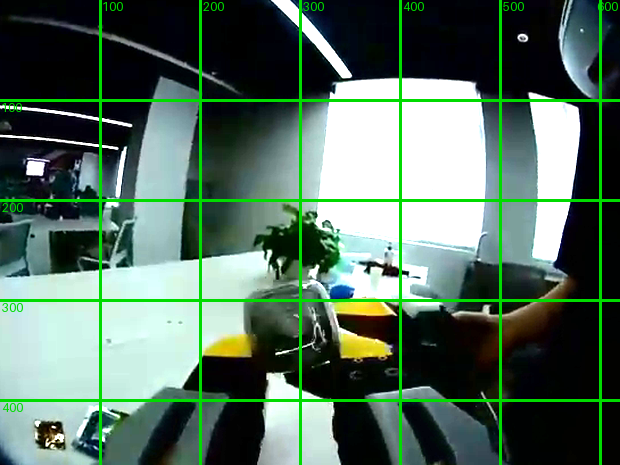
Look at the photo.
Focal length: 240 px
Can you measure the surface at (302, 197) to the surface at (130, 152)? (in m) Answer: 2.32m
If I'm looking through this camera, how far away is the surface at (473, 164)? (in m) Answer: 1.91m
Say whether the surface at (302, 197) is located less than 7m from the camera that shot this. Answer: yes
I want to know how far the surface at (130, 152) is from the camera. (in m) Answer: 2.32m
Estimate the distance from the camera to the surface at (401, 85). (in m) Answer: 2.19m
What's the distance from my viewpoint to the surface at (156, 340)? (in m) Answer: 0.46m
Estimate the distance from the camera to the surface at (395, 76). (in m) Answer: 2.13m
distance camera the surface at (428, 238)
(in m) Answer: 2.20m
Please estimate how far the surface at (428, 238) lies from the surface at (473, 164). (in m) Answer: 0.89m
